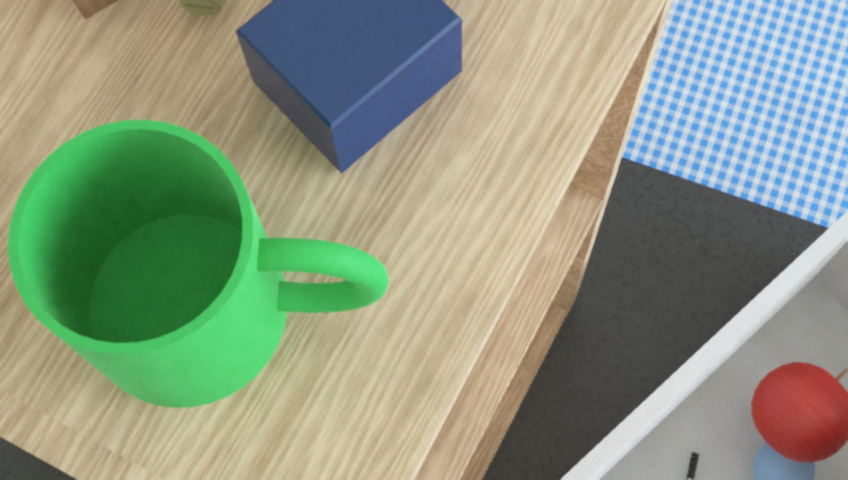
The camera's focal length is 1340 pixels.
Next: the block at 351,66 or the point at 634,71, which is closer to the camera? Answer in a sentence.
It's the block at 351,66.
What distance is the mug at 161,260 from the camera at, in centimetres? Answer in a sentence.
The depth is 45.7 cm.
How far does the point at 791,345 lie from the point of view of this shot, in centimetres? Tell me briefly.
93.4 cm from the camera.
